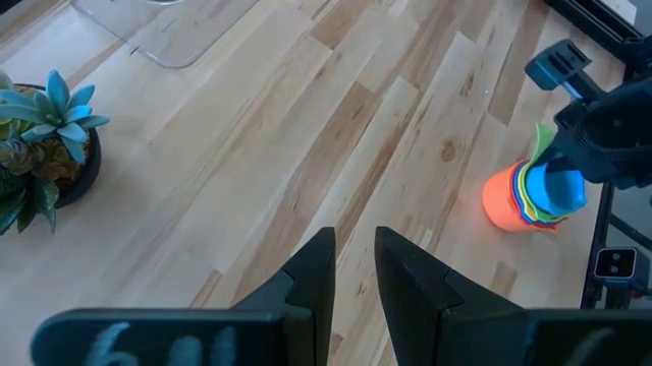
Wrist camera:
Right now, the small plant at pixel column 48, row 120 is 10 inches from the gripper tips.
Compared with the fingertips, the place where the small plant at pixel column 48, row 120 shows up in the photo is higher.
